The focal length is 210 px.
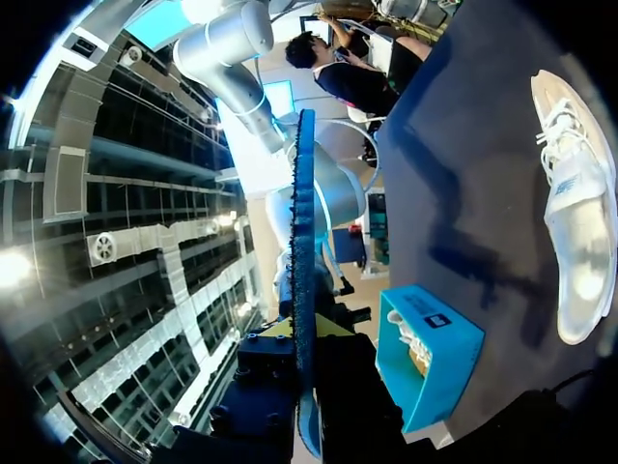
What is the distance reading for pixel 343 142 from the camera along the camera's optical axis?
2014 mm

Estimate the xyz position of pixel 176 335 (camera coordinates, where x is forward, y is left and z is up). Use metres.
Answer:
(4.231, 3.535, -2.676)

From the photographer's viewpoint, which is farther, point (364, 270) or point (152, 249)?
point (152, 249)

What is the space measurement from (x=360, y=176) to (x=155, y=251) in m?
5.473

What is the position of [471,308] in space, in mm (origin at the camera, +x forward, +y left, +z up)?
(318, -362, -157)

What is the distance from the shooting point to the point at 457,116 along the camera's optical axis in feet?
0.959

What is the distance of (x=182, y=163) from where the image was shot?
4.968 m

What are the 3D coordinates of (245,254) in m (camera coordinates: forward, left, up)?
(7.956, 2.452, -0.711)

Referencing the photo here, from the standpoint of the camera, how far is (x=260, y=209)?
2.303 metres

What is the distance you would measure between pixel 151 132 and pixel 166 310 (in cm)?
488.8

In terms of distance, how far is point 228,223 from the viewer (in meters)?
7.663

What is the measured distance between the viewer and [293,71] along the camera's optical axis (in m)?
1.728

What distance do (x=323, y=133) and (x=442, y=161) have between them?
1.853 meters

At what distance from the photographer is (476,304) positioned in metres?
0.303

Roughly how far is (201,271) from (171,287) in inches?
61.63

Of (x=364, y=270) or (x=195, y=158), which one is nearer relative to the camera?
(x=364, y=270)

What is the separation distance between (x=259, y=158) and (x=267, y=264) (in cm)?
131.8

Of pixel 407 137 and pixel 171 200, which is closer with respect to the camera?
pixel 407 137

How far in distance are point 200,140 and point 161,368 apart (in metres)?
7.207

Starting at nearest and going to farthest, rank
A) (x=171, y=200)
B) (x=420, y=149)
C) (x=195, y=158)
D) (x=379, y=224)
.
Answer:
(x=420, y=149) < (x=379, y=224) < (x=171, y=200) < (x=195, y=158)

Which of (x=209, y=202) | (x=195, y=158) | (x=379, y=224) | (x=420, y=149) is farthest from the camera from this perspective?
(x=209, y=202)

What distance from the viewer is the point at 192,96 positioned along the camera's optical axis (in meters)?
4.965

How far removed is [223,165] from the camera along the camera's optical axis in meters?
7.124
